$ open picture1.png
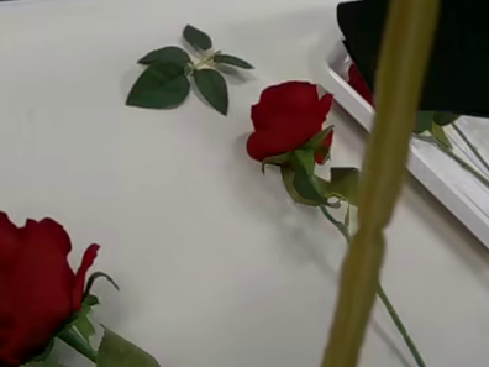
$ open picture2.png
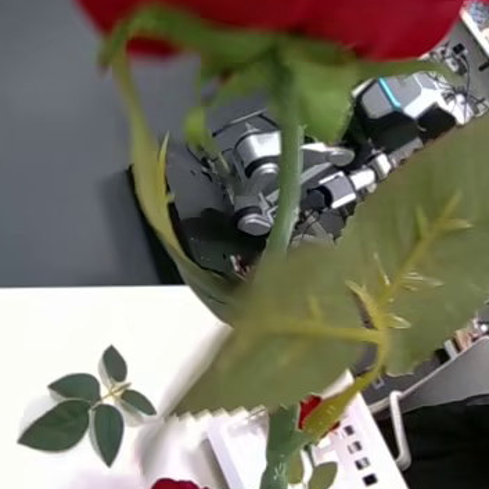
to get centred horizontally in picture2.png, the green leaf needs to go right.
